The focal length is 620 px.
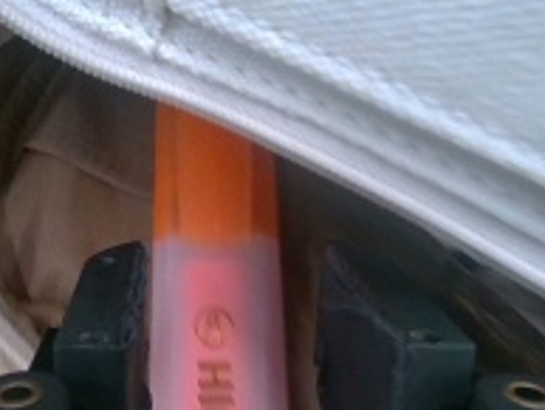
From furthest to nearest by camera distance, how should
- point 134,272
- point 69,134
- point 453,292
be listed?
1. point 69,134
2. point 453,292
3. point 134,272

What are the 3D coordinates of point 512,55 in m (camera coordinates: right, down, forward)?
(0.026, -0.016, 0.074)

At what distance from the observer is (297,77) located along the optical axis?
0.08 metres

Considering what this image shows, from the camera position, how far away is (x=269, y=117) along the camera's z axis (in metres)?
0.08

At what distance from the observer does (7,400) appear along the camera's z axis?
0.06 meters

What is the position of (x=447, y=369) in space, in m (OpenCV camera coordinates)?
(0.019, 0.018, 0.070)

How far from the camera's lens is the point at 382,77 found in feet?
0.26

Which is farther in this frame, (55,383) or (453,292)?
(453,292)

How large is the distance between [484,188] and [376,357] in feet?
0.08

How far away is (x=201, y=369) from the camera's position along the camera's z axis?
0.08 metres

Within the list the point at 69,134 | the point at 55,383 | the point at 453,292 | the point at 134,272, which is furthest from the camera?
the point at 69,134

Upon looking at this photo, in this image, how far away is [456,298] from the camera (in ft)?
0.35

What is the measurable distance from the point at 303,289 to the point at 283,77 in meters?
0.05

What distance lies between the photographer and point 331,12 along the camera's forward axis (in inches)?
3.01

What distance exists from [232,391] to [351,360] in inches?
0.63

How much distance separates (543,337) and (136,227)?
84mm

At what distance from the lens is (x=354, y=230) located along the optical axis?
12.7 centimetres

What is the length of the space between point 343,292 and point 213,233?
0.82 inches

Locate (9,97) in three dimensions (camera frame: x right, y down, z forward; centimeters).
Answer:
(-6.5, -2.7, 14.7)

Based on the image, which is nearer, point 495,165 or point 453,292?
point 495,165

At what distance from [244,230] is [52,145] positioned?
0.08 metres

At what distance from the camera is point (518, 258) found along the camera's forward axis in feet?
0.25

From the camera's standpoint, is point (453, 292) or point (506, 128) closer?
point (506, 128)
